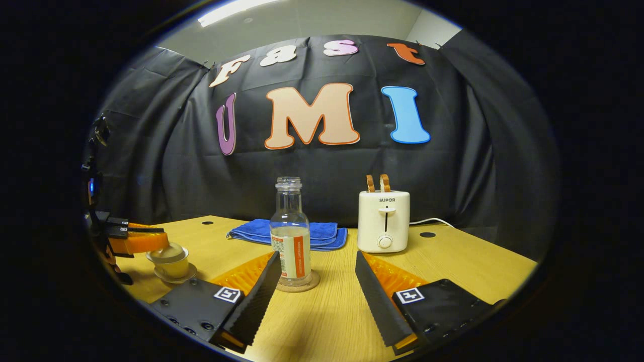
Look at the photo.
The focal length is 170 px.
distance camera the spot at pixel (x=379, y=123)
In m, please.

0.539 m.

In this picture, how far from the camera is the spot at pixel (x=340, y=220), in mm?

590 mm.

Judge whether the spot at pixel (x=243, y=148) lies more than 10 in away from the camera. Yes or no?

Yes.

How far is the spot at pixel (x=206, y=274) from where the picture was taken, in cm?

20.1 cm.

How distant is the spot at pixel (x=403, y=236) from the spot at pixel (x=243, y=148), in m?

0.712 m.

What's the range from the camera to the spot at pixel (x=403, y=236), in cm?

31.7 cm.

